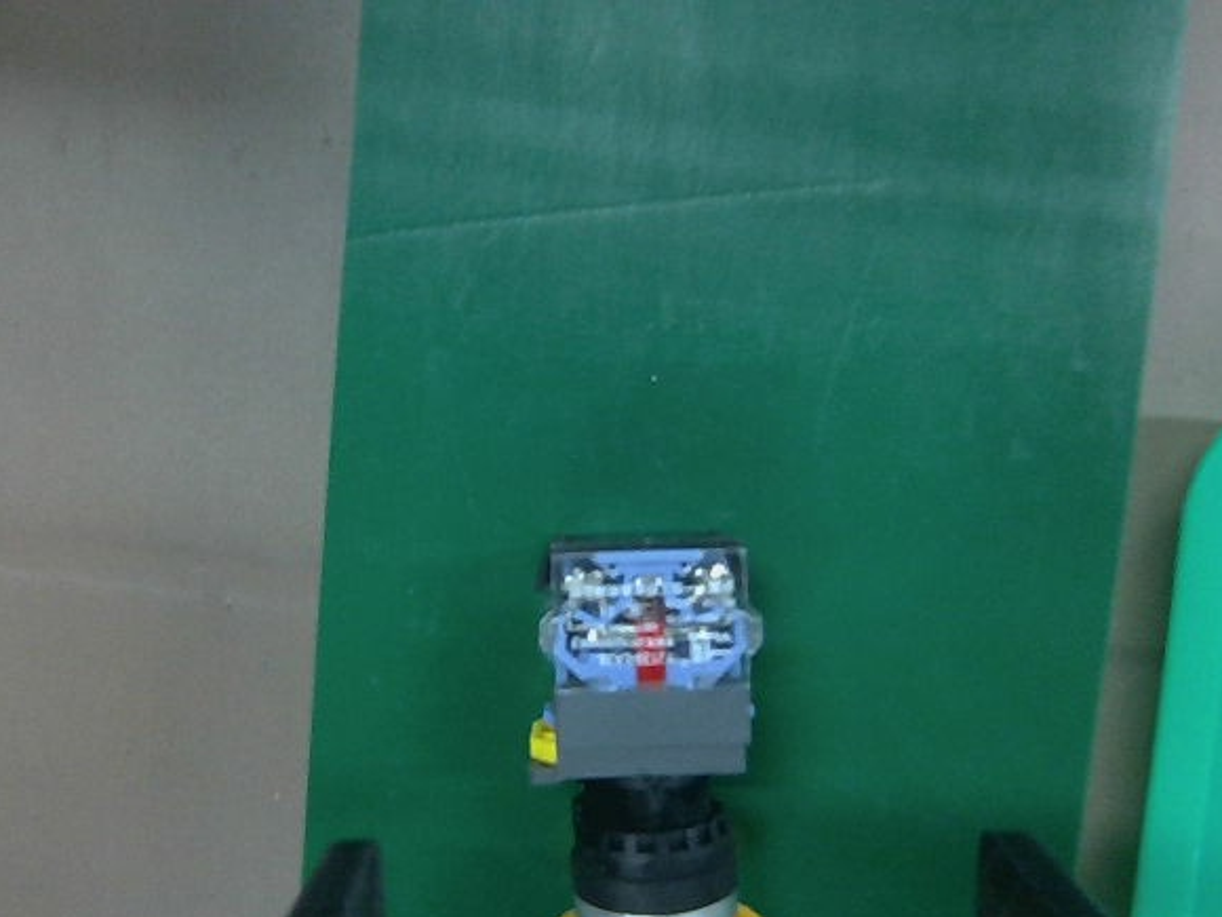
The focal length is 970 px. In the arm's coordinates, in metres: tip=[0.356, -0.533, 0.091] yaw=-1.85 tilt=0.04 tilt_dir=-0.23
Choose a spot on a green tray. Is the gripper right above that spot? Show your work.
Green tray: pixel (1204, 880)
Where the gripper would land: (676, 865)
Gap right in the image ≈ 0.130 m
Gap up in the image ≈ -0.037 m
Image right, in the arm's axes = (cos(yaw), sin(yaw)) = (cos(-1.85), sin(-1.85)) = (-0.276, -0.961)
Image up, in the arm's axes = (-sin(yaw), cos(yaw)) = (0.961, -0.276)
Move = gap right × image right + gap up × image up = 0.130 × (-0.276, -0.961) + (-0.037) × (0.961, -0.276) = (-0.071, -0.115) m
Goal = tip + move = (0.356, -0.533) + (-0.071, -0.115) = (0.285, -0.648) m
Length of the move = √((-0.071)² + (-0.115)²) = 0.135 m
Lined up (within 0.02 m)? 0.135 ≥ 0.02, so no
